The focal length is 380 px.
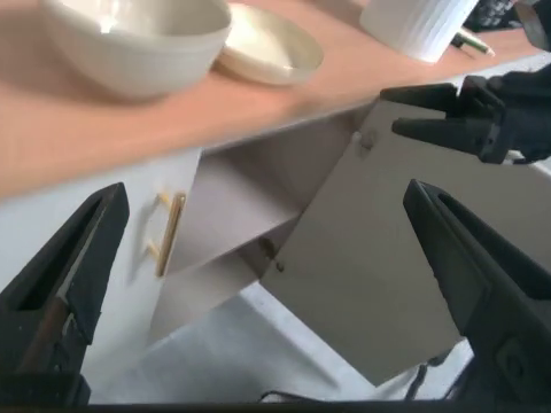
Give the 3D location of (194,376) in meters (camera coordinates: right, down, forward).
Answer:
(-0.196, 0.412, 0.883)

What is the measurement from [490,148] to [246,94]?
22.3 centimetres

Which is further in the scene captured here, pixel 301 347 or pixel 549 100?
pixel 301 347

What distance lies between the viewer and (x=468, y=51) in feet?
2.61

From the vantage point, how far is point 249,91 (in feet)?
1.16

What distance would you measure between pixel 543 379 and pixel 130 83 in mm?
270

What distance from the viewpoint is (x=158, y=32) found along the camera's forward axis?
34.2 cm

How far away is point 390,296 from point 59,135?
70.3 cm

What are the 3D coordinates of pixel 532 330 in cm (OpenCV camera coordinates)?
(5.0, 2.5, 7.8)

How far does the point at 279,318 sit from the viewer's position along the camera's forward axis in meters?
1.09

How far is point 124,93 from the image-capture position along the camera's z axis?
0.890ft

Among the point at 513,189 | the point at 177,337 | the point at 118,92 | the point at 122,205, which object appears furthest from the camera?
the point at 177,337

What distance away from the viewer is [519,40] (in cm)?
102.1

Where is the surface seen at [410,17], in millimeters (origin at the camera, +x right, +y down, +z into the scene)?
(205, -289, 596)

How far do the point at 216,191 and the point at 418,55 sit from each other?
436 mm

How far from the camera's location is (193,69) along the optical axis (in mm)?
260

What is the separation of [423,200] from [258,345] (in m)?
0.97

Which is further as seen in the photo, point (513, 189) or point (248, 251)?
point (248, 251)

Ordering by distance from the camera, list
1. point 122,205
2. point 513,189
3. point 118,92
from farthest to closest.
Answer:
1. point 513,189
2. point 118,92
3. point 122,205

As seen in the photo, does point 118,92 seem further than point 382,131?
No

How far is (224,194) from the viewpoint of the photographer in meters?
0.78

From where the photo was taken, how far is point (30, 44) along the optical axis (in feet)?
0.92

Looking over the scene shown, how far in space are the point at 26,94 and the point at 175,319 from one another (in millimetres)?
704
